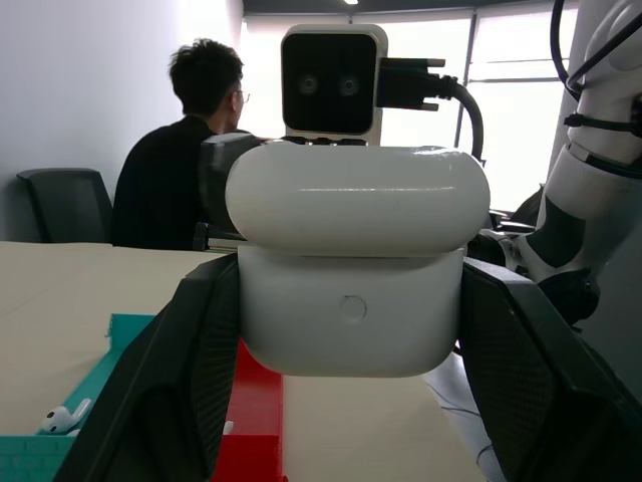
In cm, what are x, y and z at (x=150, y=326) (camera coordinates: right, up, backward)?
(-2.9, -1.4, -6.7)

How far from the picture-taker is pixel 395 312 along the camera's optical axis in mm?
84

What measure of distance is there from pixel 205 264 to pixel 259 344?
0.022 metres

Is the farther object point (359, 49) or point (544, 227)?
point (544, 227)

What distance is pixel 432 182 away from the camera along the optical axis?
76 mm

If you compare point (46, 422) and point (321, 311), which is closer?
point (321, 311)

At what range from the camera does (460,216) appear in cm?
7.6

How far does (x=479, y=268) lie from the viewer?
0.086m

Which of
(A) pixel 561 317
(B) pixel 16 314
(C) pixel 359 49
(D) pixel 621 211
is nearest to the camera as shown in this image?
(A) pixel 561 317

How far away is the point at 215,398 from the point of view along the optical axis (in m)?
0.071

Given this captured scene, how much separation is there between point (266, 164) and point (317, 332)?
1.48 inches

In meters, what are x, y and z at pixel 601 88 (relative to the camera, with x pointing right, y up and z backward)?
(0.194, 0.107, -0.268)

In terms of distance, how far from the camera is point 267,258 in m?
0.085

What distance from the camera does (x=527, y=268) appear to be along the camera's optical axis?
13.29 inches

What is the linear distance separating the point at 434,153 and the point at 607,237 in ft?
0.975

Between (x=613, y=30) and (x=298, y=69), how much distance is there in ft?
0.714

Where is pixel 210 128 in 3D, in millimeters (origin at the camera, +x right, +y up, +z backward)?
(-280, 296, -1004)

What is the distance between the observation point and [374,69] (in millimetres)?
176

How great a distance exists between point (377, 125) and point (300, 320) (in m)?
0.133

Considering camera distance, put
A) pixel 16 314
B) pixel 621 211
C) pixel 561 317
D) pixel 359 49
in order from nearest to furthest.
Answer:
1. pixel 561 317
2. pixel 359 49
3. pixel 621 211
4. pixel 16 314

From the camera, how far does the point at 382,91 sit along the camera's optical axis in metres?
0.184

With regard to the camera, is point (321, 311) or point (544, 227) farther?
point (544, 227)
